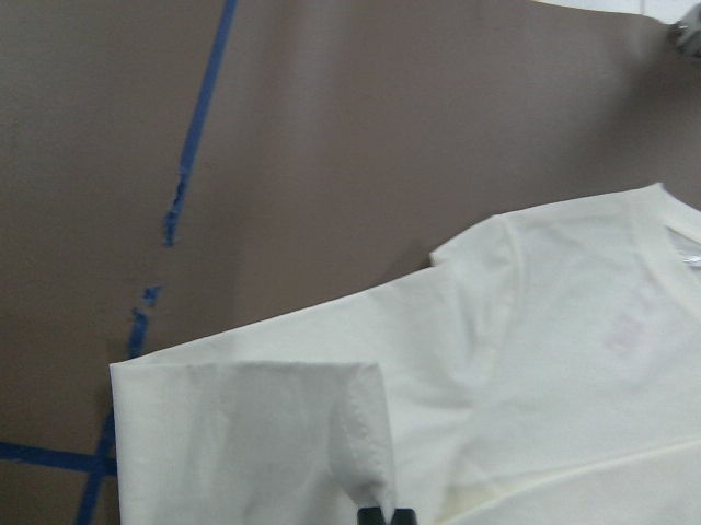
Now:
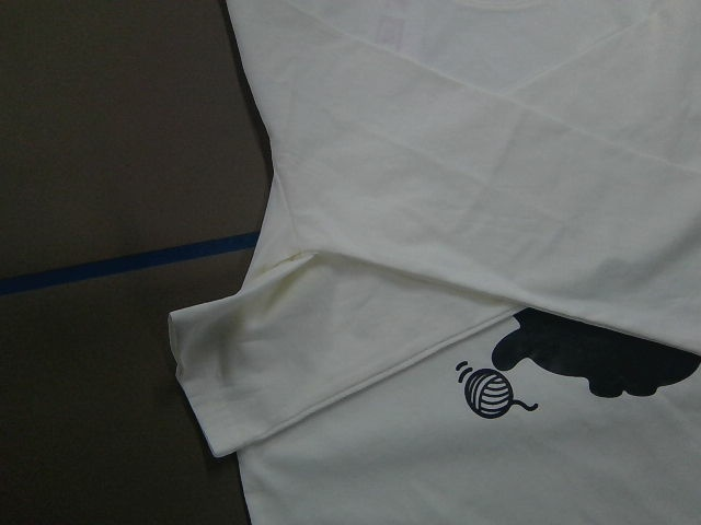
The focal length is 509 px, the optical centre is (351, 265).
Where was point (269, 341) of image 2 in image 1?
out of view
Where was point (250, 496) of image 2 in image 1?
out of view
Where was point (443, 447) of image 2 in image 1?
out of view
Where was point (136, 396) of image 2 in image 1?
out of view
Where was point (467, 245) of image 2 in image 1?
out of view
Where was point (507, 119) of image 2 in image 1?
out of view
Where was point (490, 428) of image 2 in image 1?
out of view
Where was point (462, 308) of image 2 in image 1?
out of view
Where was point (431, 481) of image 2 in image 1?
out of view
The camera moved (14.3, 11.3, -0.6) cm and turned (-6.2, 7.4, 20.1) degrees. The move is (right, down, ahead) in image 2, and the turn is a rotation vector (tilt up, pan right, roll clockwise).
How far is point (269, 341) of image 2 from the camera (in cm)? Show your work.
Match in image 1: out of view, so can't triangulate
Depth by eye ≈ 32.0 cm
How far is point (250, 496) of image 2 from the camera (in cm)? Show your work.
Match in image 1: out of view, so can't triangulate
Depth by eye ≈ 30.1 cm
